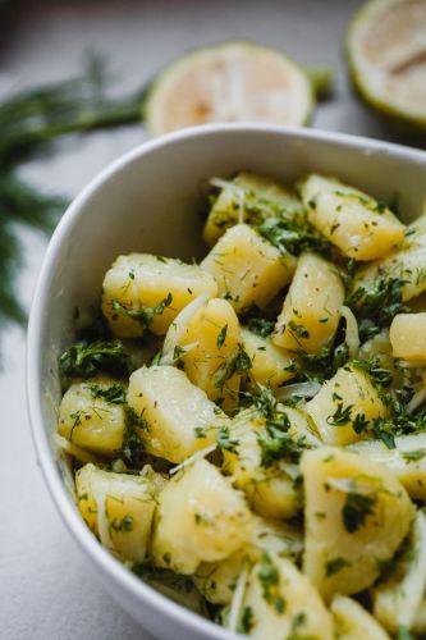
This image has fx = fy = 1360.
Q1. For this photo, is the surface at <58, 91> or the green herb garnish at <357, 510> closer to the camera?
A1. The green herb garnish at <357, 510>

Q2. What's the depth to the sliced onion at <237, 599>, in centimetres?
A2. 31.6 centimetres

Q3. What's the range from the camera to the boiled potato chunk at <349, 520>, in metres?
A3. 0.314 metres

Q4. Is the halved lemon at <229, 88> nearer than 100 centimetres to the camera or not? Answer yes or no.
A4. Yes

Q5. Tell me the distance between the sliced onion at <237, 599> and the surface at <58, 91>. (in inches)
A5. 11.1 inches

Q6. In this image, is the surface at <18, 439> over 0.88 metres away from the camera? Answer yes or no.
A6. No

